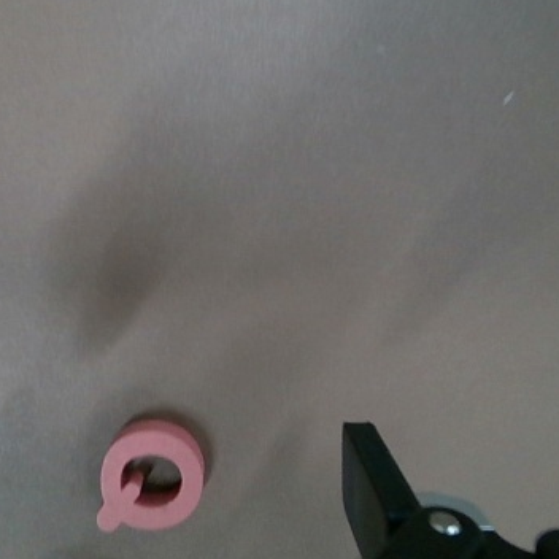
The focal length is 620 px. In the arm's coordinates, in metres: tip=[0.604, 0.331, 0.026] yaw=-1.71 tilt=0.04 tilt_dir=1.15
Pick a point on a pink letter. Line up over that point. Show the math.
Pink letter: at (153, 474)
Where the gripper would land: (170, 392)
Error right in the picture ≈ -0.006 m
Error up in the picture ≈ -0.027 m
Picture right, in the arm's axes = (cos(yaw), sin(yaw)) = (cos(-1.71), sin(-1.71)) = (-0.139, -0.990)
Picture up, in the arm's axes = (-sin(yaw), cos(yaw)) = (0.990, -0.139)
Move = error right × picture right + error up × picture up = -0.006 × (-0.139, -0.990) + (-0.027) × (0.990, -0.139) = (-0.026, 0.010) m
New position = tip + move = (0.604, 0.331) + (-0.026, 0.010) = (0.578, 0.341) m
Length of the move = √((-0.026)² + 0.010²) = 0.028 m
Already lined up (within 0.02 m)? 0.028 ≥ 0.02, so no
